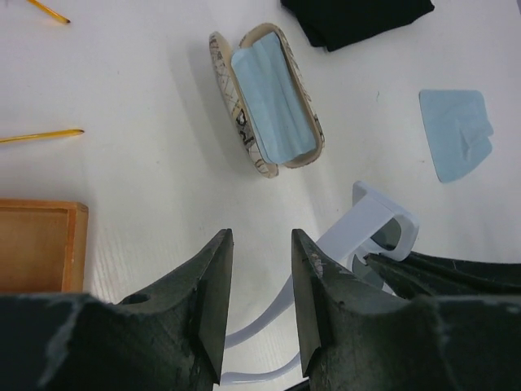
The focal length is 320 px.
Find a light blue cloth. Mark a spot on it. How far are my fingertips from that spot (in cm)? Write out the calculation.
Where the fingertips would meet: at (260, 235), depth ≈ 14.9 cm
Light blue cloth: at (282, 132), depth ≈ 35.3 cm
Forward = object depth - fingertip depth = 35.3 - 14.9 = 20.4 cm
Right of the fingertips ≈ 2.2 cm
Down from the fingertips ≈ -8.8 cm
Straight-line distance = √(forward² + right² + down²) = √(20.4² + 2.2² + (-8.8)²) = 22.3 cm
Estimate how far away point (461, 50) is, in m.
0.500
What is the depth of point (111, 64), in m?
0.320
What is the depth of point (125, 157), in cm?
31.4
